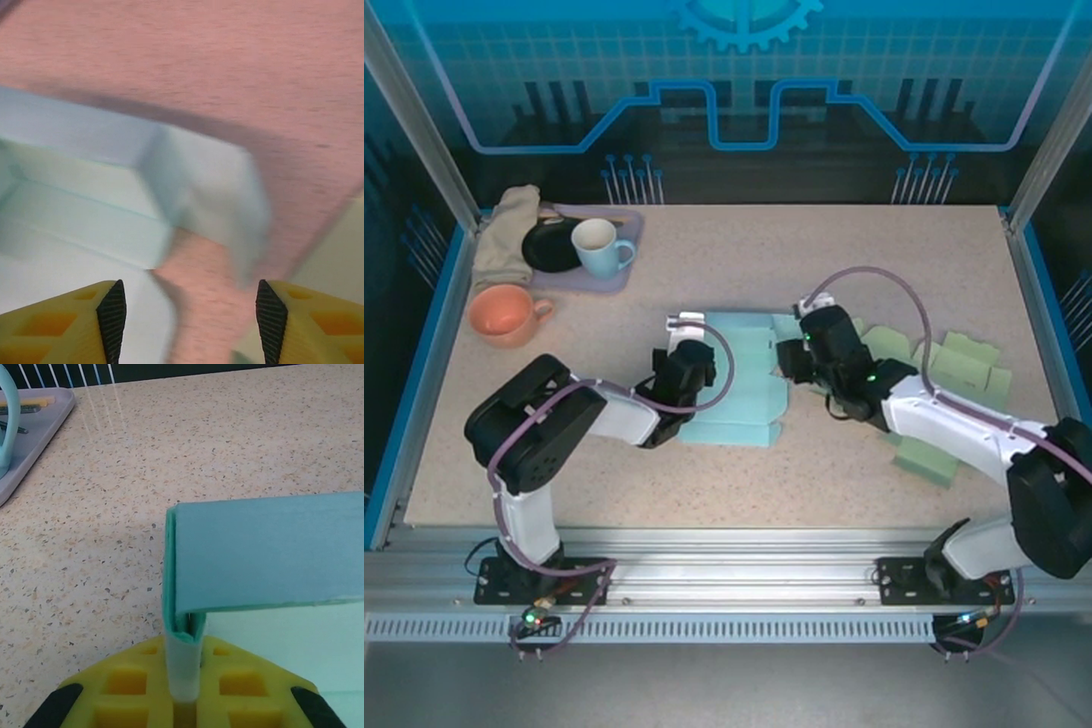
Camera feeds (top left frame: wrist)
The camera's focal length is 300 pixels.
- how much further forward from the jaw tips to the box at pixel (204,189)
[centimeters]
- roughly 10.0 centimeters
